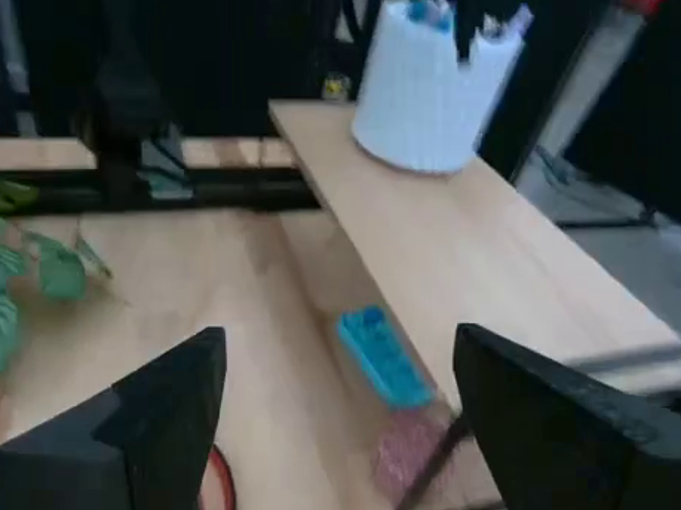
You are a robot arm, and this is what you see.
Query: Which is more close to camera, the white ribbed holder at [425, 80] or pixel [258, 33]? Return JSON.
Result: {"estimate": "white ribbed holder at [425, 80]"}
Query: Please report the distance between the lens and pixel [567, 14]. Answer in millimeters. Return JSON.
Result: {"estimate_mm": 1616}
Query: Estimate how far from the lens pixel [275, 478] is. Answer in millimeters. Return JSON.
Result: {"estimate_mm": 353}
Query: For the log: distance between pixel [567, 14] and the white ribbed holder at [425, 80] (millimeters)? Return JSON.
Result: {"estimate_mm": 1512}
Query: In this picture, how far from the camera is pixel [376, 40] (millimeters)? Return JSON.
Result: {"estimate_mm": 426}
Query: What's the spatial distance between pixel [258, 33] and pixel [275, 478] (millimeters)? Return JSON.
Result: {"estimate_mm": 1214}
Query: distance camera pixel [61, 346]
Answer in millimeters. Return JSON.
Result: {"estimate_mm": 395}
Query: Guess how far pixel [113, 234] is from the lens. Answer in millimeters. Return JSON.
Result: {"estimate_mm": 518}
